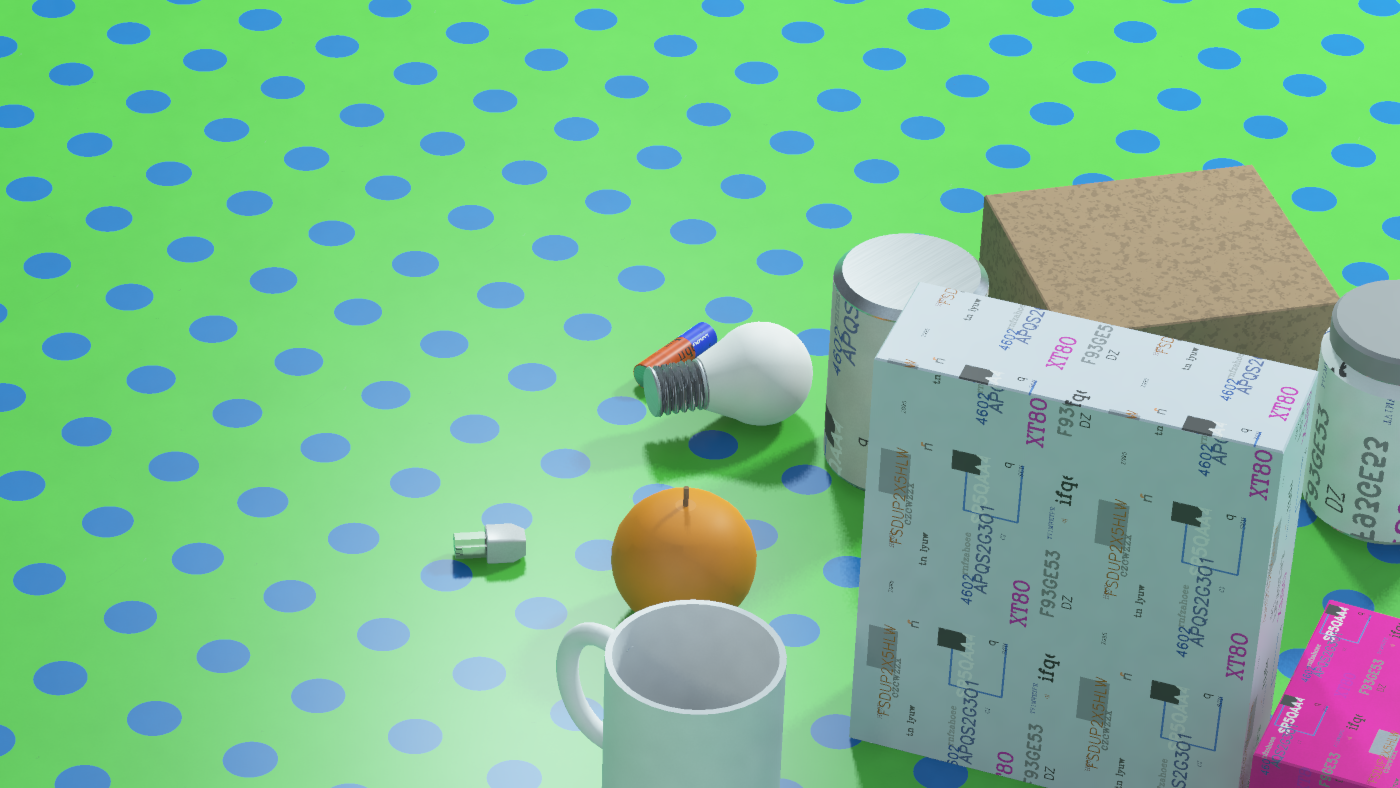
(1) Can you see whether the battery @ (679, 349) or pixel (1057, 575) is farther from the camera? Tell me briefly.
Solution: Comparing the battery @ (679, 349) with pixel (1057, 575), the object at greater depth is the battery @ (679, 349).
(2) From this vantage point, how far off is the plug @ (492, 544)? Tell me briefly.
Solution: The depth of the plug @ (492, 544) is 2.02 m.
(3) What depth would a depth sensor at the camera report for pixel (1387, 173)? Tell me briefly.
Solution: The camera sees pixel (1387, 173) at a depth of 2.33 m.
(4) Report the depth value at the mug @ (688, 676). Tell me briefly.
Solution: The distance from the camera to the mug @ (688, 676) is 1.88 m.
